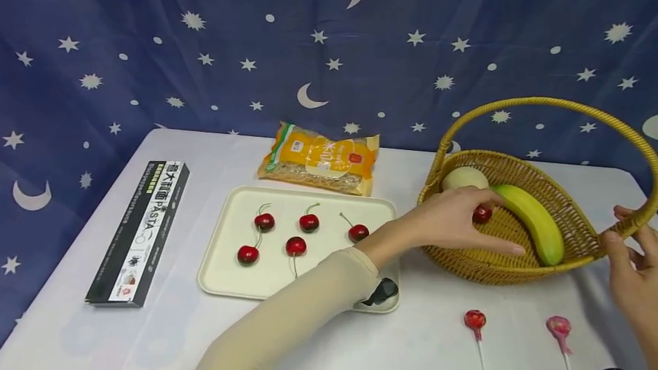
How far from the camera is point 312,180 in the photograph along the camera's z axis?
649 mm

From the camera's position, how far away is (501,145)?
28.17 inches

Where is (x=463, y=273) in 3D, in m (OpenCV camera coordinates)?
(0.203, 0.147, 0.541)

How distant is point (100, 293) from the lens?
474 mm

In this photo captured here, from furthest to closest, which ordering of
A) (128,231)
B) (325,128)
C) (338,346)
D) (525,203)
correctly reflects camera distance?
(325,128) > (525,203) > (128,231) > (338,346)

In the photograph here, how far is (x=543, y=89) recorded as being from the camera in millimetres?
598

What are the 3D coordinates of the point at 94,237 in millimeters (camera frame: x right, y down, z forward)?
(-378, 95, 554)

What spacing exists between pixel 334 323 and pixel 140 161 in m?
0.492

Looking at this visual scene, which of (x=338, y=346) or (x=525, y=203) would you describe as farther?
(x=525, y=203)

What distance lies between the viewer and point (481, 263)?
0.490 meters

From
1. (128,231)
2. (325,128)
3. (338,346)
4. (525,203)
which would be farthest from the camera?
(325,128)

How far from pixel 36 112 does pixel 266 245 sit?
1.360ft

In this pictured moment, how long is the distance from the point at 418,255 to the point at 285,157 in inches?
12.06

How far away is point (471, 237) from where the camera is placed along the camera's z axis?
42.5cm

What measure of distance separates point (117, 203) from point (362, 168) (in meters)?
0.441

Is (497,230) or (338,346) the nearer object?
(338,346)

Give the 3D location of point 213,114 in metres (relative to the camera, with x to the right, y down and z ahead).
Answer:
(-0.237, -0.161, 0.700)

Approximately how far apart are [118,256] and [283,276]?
24.7cm

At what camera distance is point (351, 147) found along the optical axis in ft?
2.222

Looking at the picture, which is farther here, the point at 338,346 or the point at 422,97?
the point at 422,97

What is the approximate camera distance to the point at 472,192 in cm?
47.0

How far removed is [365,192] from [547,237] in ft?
0.975

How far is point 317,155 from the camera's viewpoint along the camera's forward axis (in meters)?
0.658
